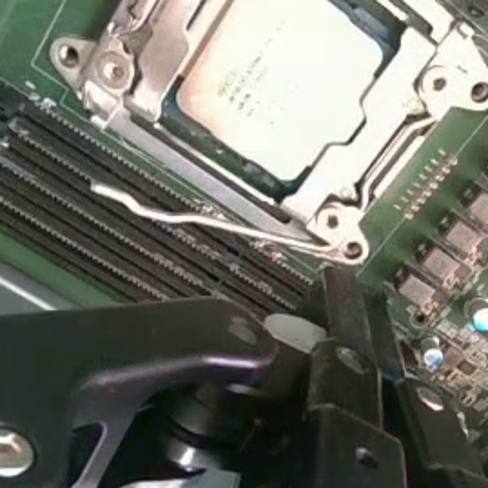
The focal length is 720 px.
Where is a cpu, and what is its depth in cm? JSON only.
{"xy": [271, 66], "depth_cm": 18.4}
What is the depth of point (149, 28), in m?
0.18
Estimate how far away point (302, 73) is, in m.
0.18
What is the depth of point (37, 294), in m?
0.22
